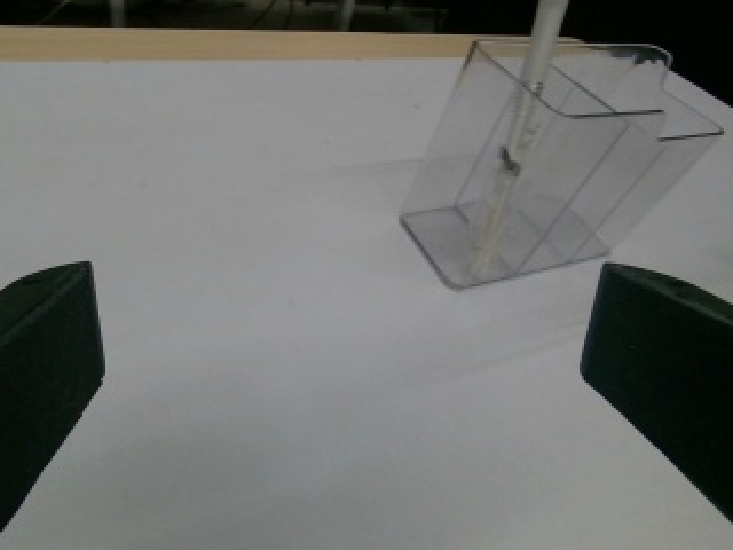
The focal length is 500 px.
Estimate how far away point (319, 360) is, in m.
0.214
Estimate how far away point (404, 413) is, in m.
0.204
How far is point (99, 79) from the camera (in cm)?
32.7
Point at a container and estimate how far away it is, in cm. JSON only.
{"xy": [557, 173], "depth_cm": 21.0}
